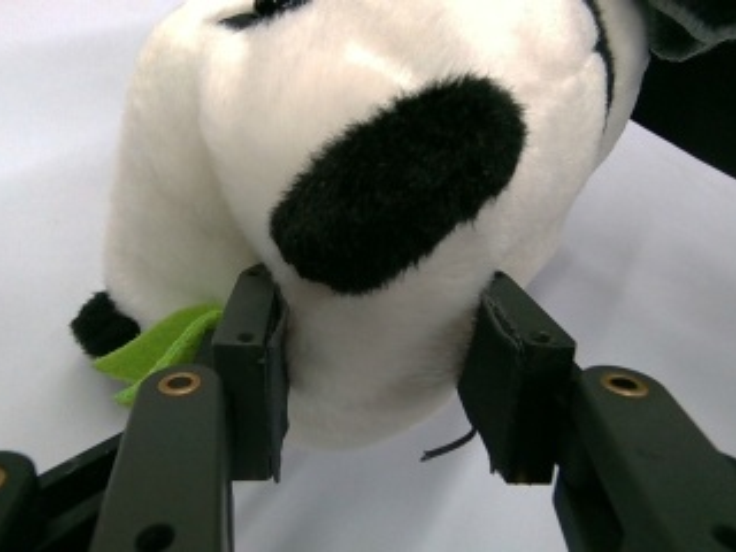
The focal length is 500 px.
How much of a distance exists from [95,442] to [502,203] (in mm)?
127

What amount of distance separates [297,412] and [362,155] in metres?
0.053

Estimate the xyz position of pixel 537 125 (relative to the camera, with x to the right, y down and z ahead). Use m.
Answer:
(0.036, -0.032, 0.110)

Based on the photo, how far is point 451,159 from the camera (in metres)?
0.096

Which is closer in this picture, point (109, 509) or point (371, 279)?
point (109, 509)

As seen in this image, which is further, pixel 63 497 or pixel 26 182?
pixel 26 182

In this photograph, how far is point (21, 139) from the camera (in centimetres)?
20.0

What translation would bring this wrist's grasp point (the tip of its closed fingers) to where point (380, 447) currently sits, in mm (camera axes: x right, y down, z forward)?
(4, 50, 54)

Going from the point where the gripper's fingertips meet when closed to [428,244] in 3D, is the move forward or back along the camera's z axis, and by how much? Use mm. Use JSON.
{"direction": "back", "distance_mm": 31}

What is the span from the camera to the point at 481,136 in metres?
0.097

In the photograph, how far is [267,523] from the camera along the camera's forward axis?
140 millimetres

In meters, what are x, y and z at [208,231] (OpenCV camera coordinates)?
(-0.031, -0.009, 0.095)

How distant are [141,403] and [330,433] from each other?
0.050 metres

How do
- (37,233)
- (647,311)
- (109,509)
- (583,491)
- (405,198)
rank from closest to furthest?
1. (109,509)
2. (583,491)
3. (405,198)
4. (37,233)
5. (647,311)

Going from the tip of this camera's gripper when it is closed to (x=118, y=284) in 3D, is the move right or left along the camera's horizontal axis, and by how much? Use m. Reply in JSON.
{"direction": "left", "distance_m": 0.066}

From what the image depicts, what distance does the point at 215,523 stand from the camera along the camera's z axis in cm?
4.7

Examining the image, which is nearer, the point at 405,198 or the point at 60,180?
the point at 405,198

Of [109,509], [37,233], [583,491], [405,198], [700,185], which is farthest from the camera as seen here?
[700,185]

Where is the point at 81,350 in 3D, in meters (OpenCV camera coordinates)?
(-0.092, 0.024, 0.152)

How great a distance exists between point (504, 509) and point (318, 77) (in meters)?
0.148

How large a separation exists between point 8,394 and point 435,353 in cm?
12.6

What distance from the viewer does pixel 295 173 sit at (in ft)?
0.321

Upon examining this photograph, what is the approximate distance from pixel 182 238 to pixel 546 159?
7.6 cm

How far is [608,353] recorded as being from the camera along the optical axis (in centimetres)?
24.0

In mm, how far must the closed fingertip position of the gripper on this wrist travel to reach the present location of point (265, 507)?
72

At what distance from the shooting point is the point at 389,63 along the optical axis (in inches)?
3.77

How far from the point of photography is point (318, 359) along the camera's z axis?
0.302 feet
